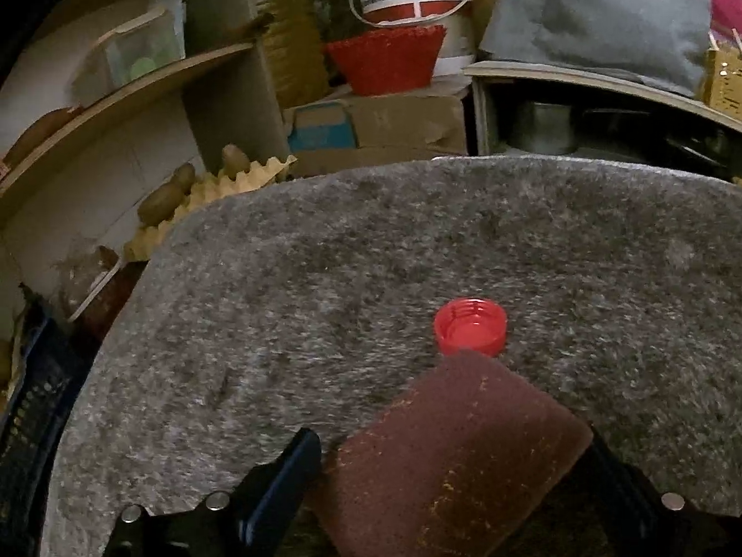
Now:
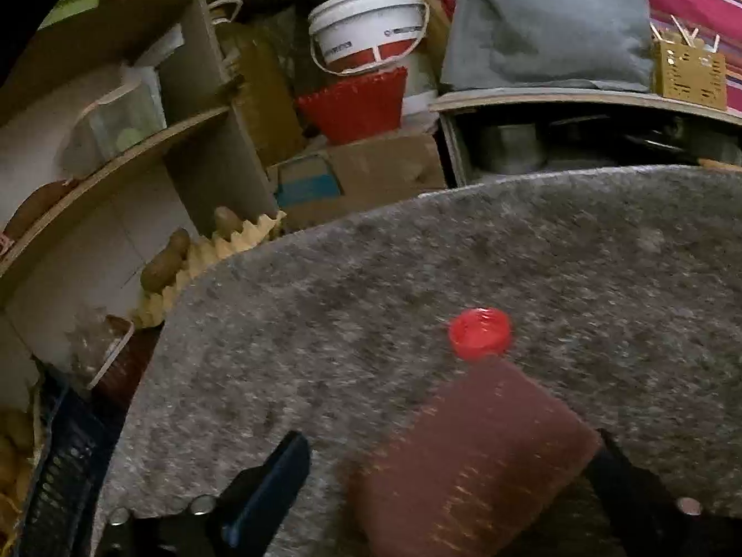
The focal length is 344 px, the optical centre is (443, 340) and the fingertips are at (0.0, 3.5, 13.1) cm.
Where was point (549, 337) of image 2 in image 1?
[551, 346]
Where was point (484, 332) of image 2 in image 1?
[475, 327]
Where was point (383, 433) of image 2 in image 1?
[340, 429]
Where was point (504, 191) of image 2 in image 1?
[527, 168]
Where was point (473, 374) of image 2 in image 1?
[454, 371]
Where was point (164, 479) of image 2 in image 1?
[117, 435]
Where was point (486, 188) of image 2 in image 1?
[506, 162]
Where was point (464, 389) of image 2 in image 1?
[442, 387]
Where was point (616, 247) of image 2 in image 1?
[642, 254]
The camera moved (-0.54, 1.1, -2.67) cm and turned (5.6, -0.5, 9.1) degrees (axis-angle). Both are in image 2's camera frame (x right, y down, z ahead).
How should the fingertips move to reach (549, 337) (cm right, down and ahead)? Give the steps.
Same point in image 1: (551, 346)
Lens distortion: small
With the camera's turn undone = (551, 346) rotated by (-5.6, 0.5, -9.1) degrees = (557, 362)
Parallax in y = 362 − 337 = 25 px
Pixels from centre = 362 − 340 = 22 px
Depth = (focal length × move down − pixels from centre × move ahead) / parallax = (344 × 1.1 − 22 × (-2.67)) / 25 = (378.4 − (-58.74)) / 25 = 437.14 / 25 = 17.5 cm
Right of the camera ≈ 5.6 cm
Down from the camera ≈ -0.2 cm
Offset = (right, down, depth) − fingertips = (5.6, -0.2, 17.5) − (0.0, 3.5, 13.1) = (5.6, -3.7, 4.4) cm
Between the fingers? no
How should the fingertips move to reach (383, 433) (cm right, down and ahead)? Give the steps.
Same point in image 1: (340, 429)
Lens distortion: small
With the camera's turn undone = (340, 429) rotated by (-5.6, 0.5, -9.1) degrees = (358, 481)
Parallax in y = 481 − 433 = 48 px
Pixels from centre = 481 − 340 = 141 px
Depth = (focal length × move down − pixels from centre × move ahead) / parallax = (344 × 1.1 − 141 × (-2.67)) / 48 = (378.4 − (-376.47)) / 48 = 754.87 / 48 = 15.7 cm
Right of the camera ≈ -2.9 cm
Down from the camera ≈ 4.4 cm
Offset = (right, down, depth) − fingertips = (-2.9, 4.4, 15.7) − (0.0, 3.5, 13.1) = (-2.9, 0.9, 2.6) cm
Between the fingers? no
